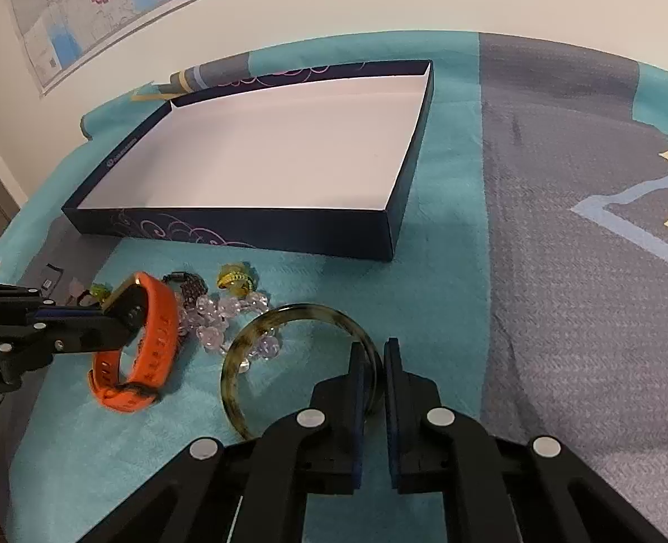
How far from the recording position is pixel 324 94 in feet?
0.92

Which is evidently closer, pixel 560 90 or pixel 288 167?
pixel 288 167

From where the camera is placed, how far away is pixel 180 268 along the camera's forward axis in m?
0.19

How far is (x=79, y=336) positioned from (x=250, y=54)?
355 millimetres

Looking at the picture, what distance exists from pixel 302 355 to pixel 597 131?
25.4cm

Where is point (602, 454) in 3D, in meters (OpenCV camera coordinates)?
(0.091, 0.065, 0.079)

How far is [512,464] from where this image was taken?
0.06m

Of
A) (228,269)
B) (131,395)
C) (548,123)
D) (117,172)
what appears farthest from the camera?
(117,172)

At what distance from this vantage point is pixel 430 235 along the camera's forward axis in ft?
0.53

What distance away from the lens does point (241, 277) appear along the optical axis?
0.528 feet

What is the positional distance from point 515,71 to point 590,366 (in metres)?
0.28

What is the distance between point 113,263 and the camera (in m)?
0.21

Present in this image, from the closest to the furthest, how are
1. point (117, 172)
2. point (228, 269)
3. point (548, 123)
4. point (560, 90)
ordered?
point (228, 269) → point (548, 123) → point (560, 90) → point (117, 172)

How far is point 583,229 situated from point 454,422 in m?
0.13

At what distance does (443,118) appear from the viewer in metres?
0.23

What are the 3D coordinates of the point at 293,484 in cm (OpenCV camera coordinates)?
(-0.9, 4.3, 6.0)

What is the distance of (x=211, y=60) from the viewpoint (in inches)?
14.53

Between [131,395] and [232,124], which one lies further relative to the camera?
[232,124]

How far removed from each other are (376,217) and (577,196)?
120 millimetres

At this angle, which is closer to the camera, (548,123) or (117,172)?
(548,123)

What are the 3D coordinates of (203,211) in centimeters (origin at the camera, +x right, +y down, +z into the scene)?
(-6.8, -3.0, 16.7)

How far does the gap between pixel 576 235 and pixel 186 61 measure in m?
0.49

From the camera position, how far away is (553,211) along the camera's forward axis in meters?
0.15
